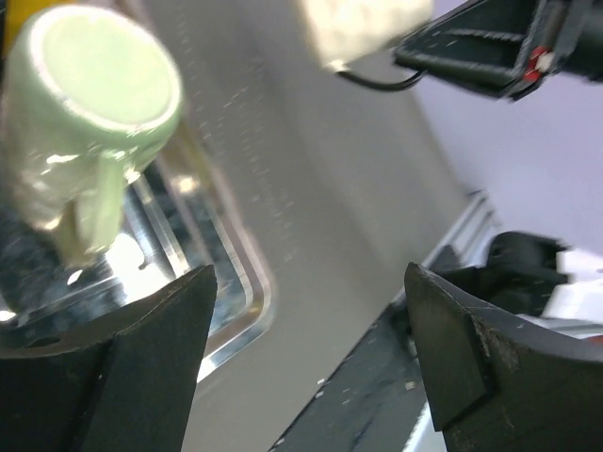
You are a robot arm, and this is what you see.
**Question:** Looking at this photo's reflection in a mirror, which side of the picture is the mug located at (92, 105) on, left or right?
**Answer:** Right

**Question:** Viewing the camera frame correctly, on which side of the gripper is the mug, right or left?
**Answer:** Left

